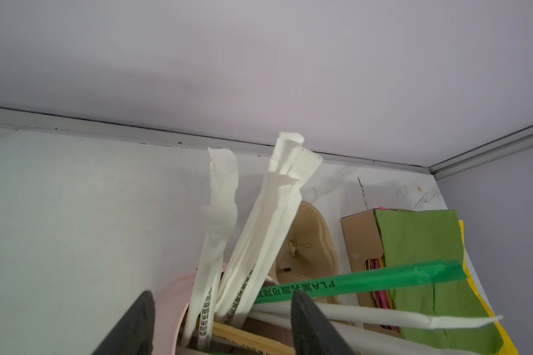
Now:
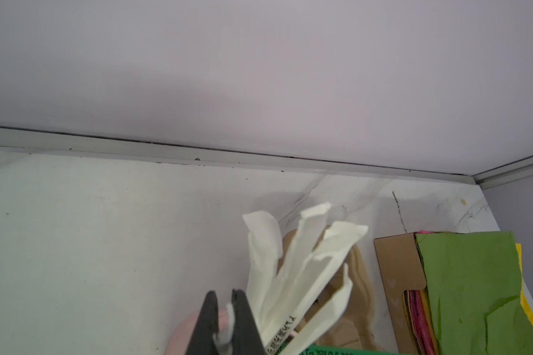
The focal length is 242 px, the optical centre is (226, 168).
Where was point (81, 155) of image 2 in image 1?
[67, 134]
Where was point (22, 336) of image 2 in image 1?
[10, 298]
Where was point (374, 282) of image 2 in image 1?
[341, 255]
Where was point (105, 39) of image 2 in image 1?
[96, 19]
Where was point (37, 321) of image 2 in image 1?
[25, 285]
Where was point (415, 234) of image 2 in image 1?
[375, 210]
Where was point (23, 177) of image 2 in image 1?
[9, 152]
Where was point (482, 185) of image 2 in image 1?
[435, 175]
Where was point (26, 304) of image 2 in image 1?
[14, 269]
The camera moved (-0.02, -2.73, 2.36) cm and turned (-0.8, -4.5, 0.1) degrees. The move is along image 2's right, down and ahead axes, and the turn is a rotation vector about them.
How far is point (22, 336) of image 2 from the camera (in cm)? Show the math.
Same point in image 1: (10, 298)
Lens distortion: small, but non-square pixels can throw off triangulation
Estimated depth ≈ 19.7 cm
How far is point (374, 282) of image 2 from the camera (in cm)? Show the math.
Same point in image 1: (341, 255)
Lens distortion: small, but non-square pixels can throw off triangulation
Estimated depth ≈ 33.1 cm
